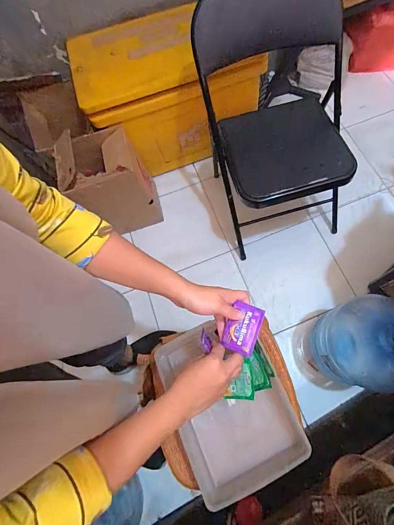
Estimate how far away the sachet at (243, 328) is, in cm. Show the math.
Edges: (250, 304), (233, 352)
Physical size: about 8.4 cm
Size in the image = sqrt((250 - 233)^2 + (352 - 304)^2) = 51 px
Focal length: about 290 px
Depth = focal length * physical size / size in the image = 290 * 8.4 / 51 = 47.8 cm
